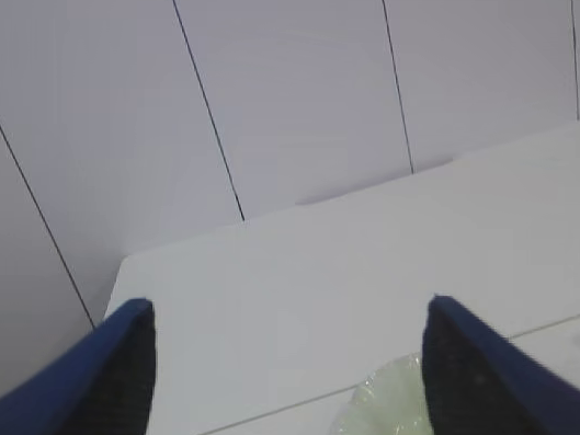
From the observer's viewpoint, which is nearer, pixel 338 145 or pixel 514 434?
pixel 514 434

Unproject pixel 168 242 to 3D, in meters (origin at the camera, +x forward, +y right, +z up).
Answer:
(1.201, -0.272, -0.056)

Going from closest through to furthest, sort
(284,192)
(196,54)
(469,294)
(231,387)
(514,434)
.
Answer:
(514,434) → (231,387) → (469,294) → (196,54) → (284,192)

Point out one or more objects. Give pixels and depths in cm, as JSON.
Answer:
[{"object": "white desk", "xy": [365, 276], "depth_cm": 89.5}, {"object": "plate", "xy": [381, 425], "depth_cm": 57.6}]

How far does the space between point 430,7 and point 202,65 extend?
0.472 m

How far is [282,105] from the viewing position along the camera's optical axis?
110.8cm

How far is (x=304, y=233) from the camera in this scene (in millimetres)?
1087

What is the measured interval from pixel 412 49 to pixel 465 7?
0.131 metres

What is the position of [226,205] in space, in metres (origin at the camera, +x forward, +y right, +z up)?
(1.186, -0.141, 0.027)

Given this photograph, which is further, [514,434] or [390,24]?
[390,24]

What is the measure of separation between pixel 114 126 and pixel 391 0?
0.606 metres

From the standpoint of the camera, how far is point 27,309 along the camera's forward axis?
47.71 inches

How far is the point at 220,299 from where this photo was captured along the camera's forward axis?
935mm

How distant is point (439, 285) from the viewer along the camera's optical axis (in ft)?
2.709

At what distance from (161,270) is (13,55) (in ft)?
1.611

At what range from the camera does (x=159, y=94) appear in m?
1.057

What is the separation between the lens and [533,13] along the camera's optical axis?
3.686 feet

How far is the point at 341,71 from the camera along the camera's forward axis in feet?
3.610
